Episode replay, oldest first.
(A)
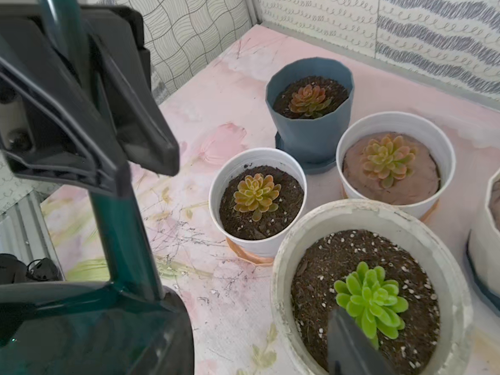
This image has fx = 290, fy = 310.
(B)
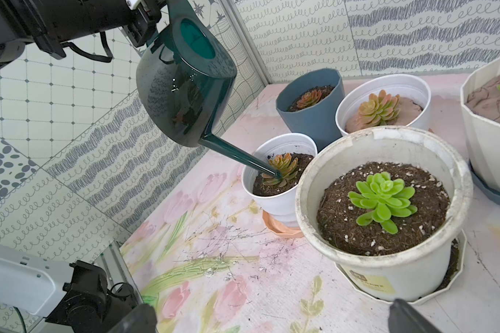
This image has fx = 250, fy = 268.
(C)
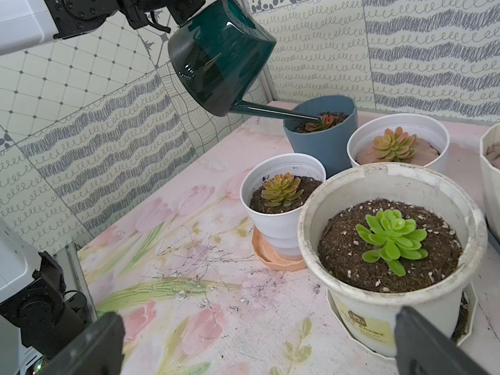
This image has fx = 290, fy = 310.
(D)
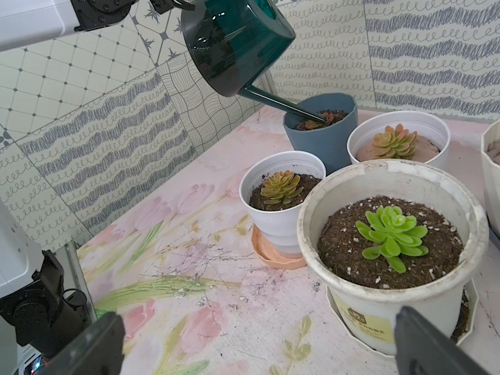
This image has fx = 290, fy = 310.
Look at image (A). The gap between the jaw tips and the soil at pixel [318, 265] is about 23 cm.
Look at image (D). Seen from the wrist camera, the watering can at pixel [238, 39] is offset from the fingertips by 3 cm to the left.
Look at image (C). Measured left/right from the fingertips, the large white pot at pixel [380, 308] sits 10 cm to the right.
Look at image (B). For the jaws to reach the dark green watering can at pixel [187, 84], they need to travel 11 cm to the left, 4 cm up and 29 cm forward.
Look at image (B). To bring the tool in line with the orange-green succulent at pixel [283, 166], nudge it right.
